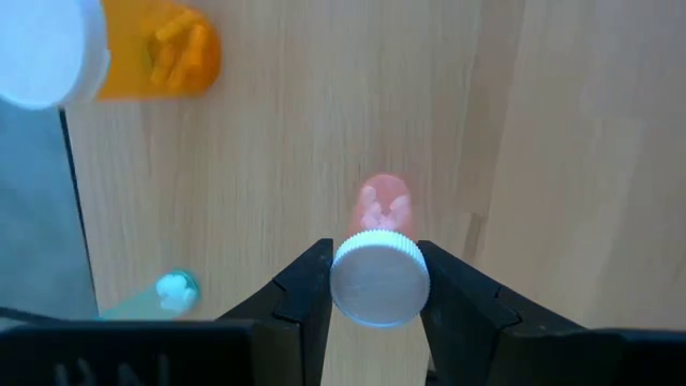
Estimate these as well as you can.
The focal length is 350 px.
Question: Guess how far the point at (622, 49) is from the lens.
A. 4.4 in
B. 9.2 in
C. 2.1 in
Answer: B.

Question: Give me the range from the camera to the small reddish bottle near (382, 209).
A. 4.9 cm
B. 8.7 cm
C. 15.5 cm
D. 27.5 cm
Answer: C.

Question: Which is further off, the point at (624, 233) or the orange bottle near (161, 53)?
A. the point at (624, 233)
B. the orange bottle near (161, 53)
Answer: A.

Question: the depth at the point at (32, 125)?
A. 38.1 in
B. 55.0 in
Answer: B.

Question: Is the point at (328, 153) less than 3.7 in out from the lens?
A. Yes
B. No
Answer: B.

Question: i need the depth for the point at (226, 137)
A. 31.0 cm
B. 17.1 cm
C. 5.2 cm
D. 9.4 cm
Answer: B.

